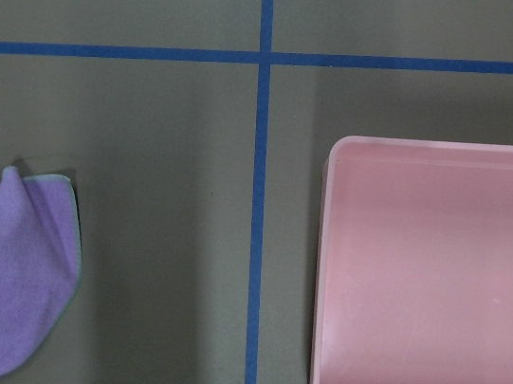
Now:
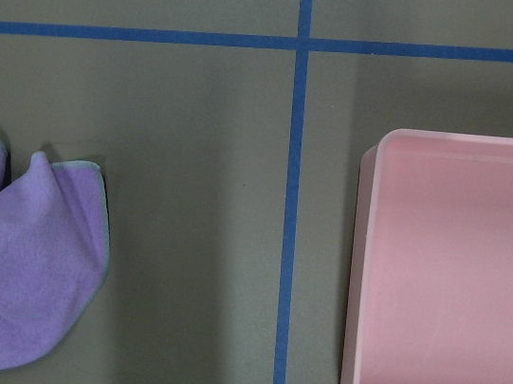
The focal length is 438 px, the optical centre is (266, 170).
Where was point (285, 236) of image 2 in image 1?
[253, 242]
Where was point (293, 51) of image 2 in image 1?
[256, 65]
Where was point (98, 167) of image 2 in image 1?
[68, 180]
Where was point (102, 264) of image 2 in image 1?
[75, 274]
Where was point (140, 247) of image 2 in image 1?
[112, 257]
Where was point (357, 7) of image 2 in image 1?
[316, 22]
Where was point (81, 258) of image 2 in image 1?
[52, 269]
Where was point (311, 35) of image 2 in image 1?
[272, 49]
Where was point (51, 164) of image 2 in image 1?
[22, 178]
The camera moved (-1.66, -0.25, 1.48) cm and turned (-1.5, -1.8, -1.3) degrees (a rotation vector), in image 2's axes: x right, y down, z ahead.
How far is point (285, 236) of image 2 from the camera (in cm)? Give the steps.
Match in image 1: (253, 242)
Lens distortion: small
Without the rotation = (253, 242) rotated by (1.5, 1.8, 1.3) degrees = (265, 230)
Shift in x = 265 − 285 = -20 px
Pixels from centre = 265 − 266 = -1 px
Depth = (focal length × move right − pixels from centre × move ahead) / shift = (438 × (-1.66) − (-1) × 1.48) / (-20) = (-727.08 − (-1.48)) / (-20) = -725.6 / (-20) = 36.3 cm
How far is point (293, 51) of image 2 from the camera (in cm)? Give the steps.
Match in image 1: (256, 65)
Lens distortion: small
Without the rotation = (256, 65) rotated by (1.5, 1.8, 1.3) degrees = (272, 53)
Shift in x = 272 − 293 = -21 px
Pixels from centre = 272 − 266 = 6 px
Depth = (focal length × move right − pixels from centre × move ahead) / shift = (438 × (-1.66) − 6 × 1.48) / (-21) = (-727.08 − 8.88) / (-21) = -735.96 / (-21) = 35.0 cm
